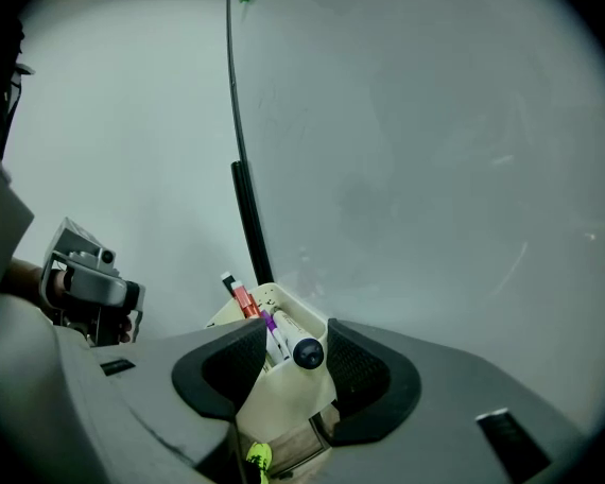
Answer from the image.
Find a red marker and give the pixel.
column 242, row 298
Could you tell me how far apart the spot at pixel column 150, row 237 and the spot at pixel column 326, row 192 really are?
Approximately 62.3 centimetres.
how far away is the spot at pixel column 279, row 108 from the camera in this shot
Approximately 9.9 centimetres.
